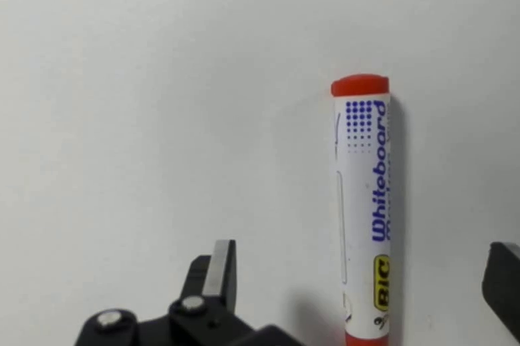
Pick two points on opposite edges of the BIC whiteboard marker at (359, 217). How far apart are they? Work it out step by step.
Physical size ≈ 1.8 cm
Opposite edges: (339, 219), (390, 216)
Size in pixels = sqrt((390 - 339)^2 + (219 - 216)^2) = 51 px
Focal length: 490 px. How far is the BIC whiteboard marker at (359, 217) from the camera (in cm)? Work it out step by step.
Distance = focal length * physical size / size in pixels = 490 * 1.8 / 51 = 17.3 cm
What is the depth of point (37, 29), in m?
0.188
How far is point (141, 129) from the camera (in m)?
0.194
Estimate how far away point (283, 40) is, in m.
0.183
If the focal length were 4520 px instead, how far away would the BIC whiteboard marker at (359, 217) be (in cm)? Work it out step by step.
Distance = focal length * physical size / size in pixels = 4520 * 1.8 / 51 = 159.5 cm
